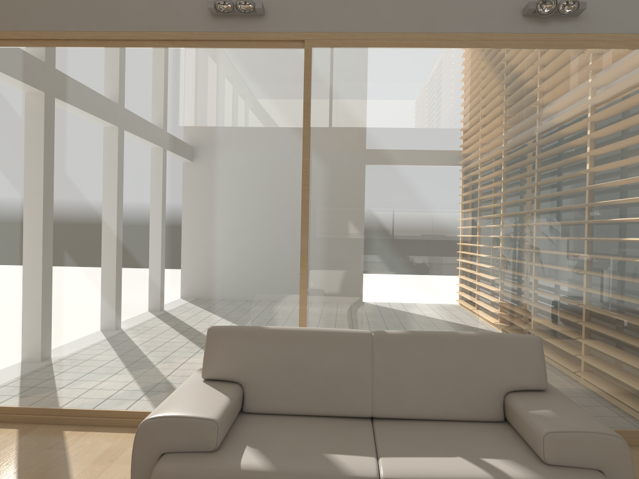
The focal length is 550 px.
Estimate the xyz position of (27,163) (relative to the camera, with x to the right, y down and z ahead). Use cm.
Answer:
(-202, -52, 383)

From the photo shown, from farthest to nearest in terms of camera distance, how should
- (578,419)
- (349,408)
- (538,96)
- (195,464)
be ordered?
(538,96)
(349,408)
(578,419)
(195,464)

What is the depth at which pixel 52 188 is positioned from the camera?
3.82 meters

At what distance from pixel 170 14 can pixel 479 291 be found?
2791 millimetres

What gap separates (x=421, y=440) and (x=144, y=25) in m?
3.14

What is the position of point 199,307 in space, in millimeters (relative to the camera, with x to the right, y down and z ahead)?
(-818, 463, 3787)

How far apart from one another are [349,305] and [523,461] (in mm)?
1633

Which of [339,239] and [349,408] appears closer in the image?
[349,408]

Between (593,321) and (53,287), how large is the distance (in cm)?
366

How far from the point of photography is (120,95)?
12.5 ft

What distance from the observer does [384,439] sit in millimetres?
2523

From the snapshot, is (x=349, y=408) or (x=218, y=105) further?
(x=218, y=105)

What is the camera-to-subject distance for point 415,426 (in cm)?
269

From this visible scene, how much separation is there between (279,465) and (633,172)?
295 cm

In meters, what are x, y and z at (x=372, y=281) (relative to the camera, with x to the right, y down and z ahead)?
(0.36, 0.28, 3.71)

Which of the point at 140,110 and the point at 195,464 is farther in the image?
the point at 140,110

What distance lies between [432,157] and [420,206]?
1.11 feet

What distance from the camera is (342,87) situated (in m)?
3.70

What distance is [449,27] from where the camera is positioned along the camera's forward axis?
3.66 metres

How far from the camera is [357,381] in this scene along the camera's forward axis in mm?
2811

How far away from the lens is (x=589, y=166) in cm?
363

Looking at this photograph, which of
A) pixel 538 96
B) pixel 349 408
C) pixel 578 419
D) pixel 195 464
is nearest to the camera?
pixel 195 464

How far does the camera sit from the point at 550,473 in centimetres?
220
